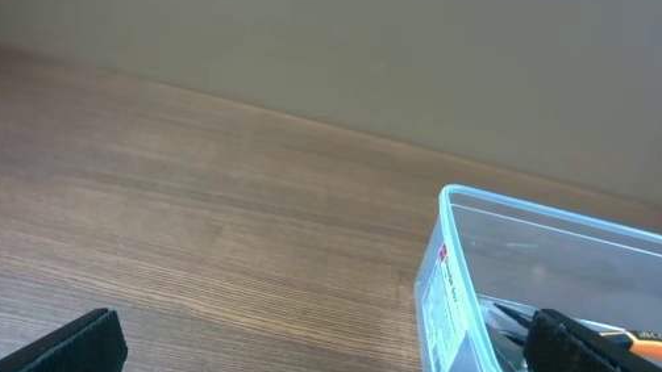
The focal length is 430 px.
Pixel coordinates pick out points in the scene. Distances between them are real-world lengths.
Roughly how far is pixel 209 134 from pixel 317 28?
0.653 feet

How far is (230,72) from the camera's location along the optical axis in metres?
0.597

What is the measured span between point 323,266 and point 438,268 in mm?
110

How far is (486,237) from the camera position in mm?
345

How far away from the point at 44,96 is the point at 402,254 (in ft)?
1.483

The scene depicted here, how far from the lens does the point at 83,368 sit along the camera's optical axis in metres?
0.081

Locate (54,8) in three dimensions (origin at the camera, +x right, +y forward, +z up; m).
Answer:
(-0.379, 0.574, 0.243)

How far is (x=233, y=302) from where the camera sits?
12.27 inches

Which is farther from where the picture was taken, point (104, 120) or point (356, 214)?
point (104, 120)

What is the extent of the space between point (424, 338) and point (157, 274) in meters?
0.201

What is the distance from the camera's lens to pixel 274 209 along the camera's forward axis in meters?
0.417

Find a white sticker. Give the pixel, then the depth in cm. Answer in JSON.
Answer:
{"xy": [440, 293], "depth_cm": 28.0}

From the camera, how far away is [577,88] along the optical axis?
0.565 meters

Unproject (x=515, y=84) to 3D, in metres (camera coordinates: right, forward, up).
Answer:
(0.247, 0.571, 0.136)

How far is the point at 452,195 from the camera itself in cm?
32.5

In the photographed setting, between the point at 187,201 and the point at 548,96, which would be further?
the point at 548,96

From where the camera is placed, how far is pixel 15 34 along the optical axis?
595 millimetres

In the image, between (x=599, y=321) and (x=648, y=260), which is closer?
(x=648, y=260)
